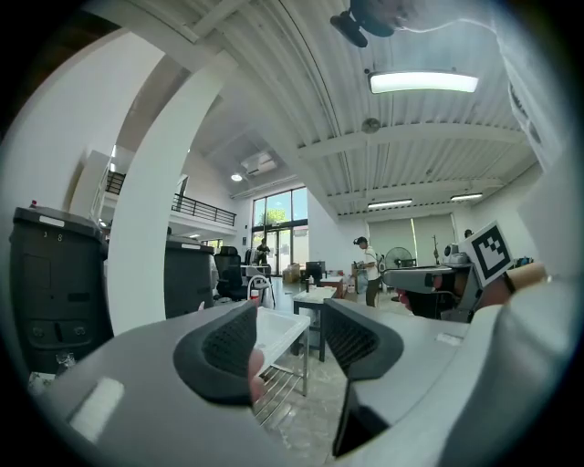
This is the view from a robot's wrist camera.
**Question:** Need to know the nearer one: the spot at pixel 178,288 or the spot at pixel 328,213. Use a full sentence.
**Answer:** The nearer to the camera, of the spot at pixel 178,288 and the spot at pixel 328,213, is the spot at pixel 178,288.

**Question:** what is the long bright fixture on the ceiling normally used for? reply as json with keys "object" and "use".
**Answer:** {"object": "ceiling light", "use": "lighting up the room"}

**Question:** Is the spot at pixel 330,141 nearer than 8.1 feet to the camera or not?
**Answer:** Yes.

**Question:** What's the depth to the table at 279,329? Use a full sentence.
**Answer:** Seen from the camera, the table at 279,329 lies at a depth of 3.1 feet.

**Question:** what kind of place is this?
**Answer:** an indoor workshop or office space

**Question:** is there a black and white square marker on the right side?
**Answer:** yes, there is

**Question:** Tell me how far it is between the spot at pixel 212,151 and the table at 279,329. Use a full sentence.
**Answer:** The segment joining the spot at pixel 212,151 and the table at 279,329 has a length of 22.7 feet.

